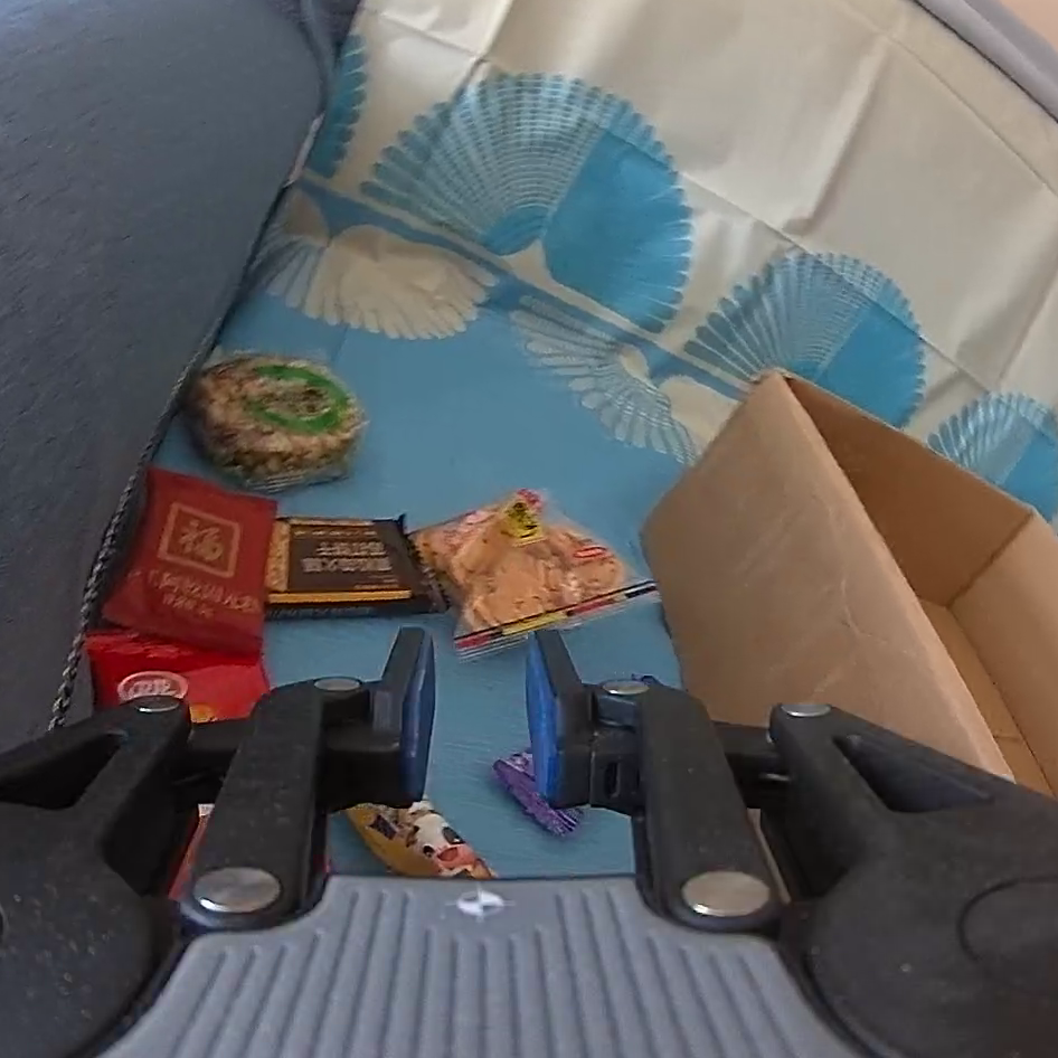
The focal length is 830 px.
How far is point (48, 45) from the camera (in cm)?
21.3
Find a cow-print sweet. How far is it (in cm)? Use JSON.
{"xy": [416, 831], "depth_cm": 22.0}
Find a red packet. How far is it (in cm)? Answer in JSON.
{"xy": [198, 556], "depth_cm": 28.7}
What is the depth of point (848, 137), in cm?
63.8
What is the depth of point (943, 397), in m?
0.75
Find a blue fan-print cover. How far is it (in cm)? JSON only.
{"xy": [622, 71], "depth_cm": 59.2}
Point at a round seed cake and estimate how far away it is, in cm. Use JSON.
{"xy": [273, 416], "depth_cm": 37.5}
